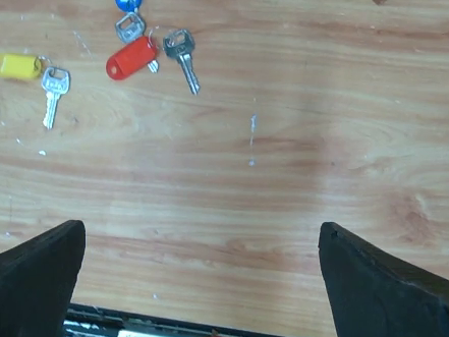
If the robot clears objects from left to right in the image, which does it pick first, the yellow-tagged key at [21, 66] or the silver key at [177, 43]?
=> the yellow-tagged key
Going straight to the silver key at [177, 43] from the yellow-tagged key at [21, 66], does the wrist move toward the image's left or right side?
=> right
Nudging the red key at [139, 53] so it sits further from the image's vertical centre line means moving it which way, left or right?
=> left
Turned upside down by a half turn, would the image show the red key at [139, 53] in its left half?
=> no
